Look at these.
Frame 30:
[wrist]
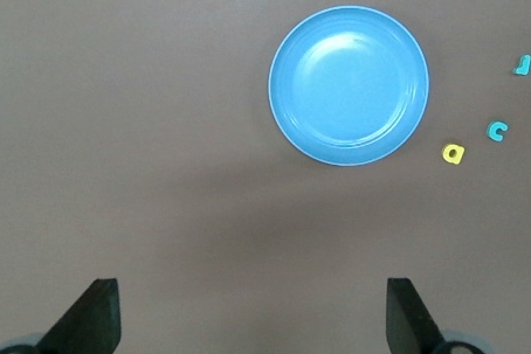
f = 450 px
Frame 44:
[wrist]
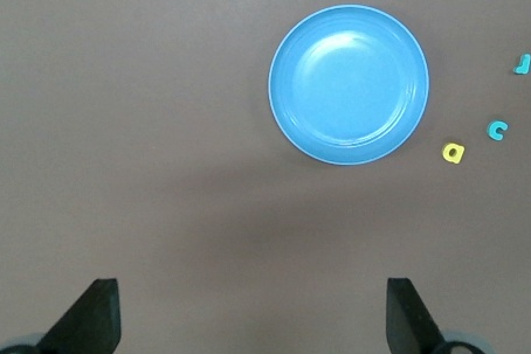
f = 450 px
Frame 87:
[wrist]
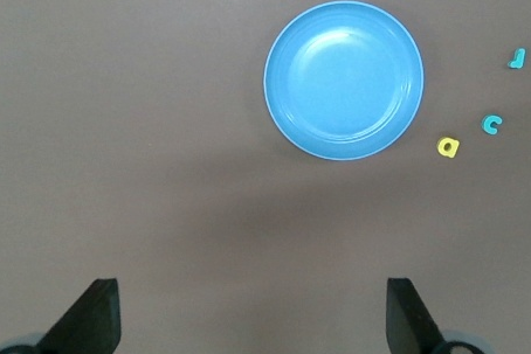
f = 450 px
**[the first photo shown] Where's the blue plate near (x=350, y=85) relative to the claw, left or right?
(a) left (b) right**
b

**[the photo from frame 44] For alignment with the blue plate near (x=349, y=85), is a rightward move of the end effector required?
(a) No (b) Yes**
b

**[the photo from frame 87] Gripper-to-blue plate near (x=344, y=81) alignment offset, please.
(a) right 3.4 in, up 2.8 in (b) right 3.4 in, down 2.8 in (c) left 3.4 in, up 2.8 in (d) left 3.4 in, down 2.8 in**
a

